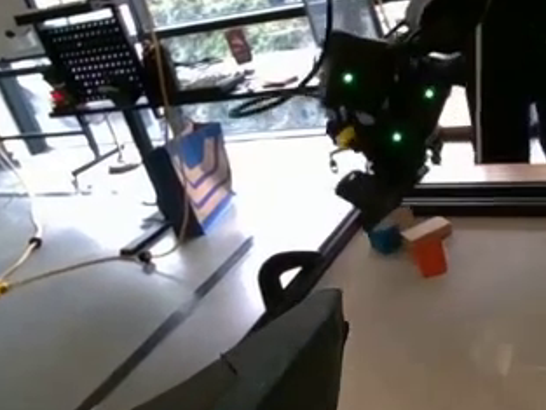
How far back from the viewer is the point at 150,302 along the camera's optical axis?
268.8 centimetres

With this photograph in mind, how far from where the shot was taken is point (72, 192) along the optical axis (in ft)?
14.448

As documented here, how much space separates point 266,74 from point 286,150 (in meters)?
1.335

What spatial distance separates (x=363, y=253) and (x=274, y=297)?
0.434ft

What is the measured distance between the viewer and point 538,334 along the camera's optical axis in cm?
48.7

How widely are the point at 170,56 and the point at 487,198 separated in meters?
2.009

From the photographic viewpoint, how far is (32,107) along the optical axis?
4.784 meters

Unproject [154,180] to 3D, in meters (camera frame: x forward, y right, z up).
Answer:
(3.232, -0.614, 0.128)

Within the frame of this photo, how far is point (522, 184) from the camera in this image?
2.399 feet

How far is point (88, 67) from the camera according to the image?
2.586 meters

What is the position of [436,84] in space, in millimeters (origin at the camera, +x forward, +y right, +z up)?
(542, 162, 119)

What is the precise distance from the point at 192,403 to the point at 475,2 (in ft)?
1.734

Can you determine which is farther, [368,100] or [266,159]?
[266,159]

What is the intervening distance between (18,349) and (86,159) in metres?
2.242

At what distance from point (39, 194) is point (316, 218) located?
8.253 ft

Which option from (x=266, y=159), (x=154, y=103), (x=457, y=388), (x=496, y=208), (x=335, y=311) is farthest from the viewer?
(x=266, y=159)

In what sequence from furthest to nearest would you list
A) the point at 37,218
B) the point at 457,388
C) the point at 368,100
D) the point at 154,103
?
the point at 37,218 → the point at 154,103 → the point at 368,100 → the point at 457,388

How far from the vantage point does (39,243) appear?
12.174ft

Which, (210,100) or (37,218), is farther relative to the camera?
(37,218)

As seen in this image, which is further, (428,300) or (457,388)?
(428,300)

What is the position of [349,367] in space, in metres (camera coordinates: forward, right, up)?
(0.527, 0.073, -0.154)

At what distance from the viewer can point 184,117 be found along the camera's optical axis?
3.287 m

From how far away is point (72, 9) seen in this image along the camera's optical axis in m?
2.452
